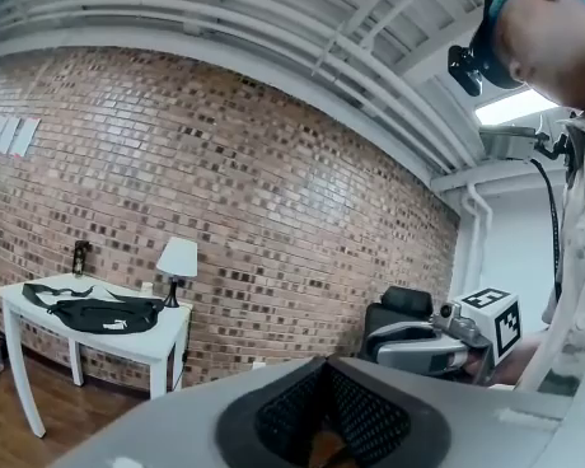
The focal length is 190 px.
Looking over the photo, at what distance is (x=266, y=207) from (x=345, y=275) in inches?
29.95

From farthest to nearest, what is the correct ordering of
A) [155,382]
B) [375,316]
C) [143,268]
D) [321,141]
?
[321,141], [375,316], [143,268], [155,382]

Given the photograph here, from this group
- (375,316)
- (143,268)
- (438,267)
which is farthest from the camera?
(438,267)

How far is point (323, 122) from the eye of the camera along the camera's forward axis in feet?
4.790

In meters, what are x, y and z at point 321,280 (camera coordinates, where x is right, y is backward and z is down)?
(0.203, -1.337, 0.332)

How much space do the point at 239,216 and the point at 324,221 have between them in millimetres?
589

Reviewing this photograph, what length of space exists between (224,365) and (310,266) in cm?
90.1

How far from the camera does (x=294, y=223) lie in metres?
1.313

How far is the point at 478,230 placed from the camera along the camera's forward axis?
1.597m

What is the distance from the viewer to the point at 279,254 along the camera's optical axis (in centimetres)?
126.1

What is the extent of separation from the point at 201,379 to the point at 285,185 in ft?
4.671

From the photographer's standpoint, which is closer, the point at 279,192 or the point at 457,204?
the point at 279,192

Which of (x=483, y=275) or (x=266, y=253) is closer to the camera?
(x=266, y=253)

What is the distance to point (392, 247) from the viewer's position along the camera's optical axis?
1584 mm

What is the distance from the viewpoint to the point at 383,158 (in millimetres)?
1634

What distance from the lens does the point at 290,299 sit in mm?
1254

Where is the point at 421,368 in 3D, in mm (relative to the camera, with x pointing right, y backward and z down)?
(126, -135, 131)

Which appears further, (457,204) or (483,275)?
(457,204)

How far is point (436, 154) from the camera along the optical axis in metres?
1.598

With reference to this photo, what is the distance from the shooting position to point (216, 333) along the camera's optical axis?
3.565 ft

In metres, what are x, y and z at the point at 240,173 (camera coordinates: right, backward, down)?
(-0.330, -1.231, -0.388)

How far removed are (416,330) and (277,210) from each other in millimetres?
1154

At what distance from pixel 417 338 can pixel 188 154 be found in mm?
1396
